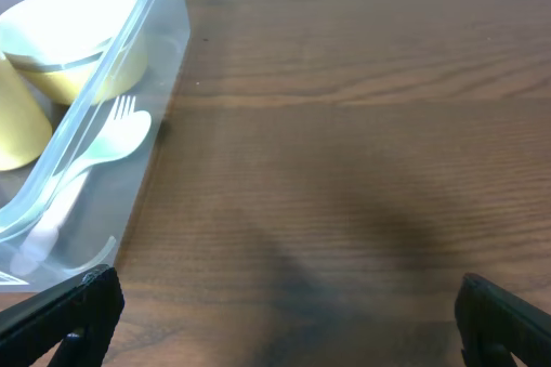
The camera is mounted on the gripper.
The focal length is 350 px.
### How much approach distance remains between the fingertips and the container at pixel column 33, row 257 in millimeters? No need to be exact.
Roughly 69 millimeters ahead of the tips.

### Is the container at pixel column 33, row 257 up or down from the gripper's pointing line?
You'd move down.

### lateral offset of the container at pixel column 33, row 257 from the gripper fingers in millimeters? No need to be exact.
Just about 127 millimeters to the left.

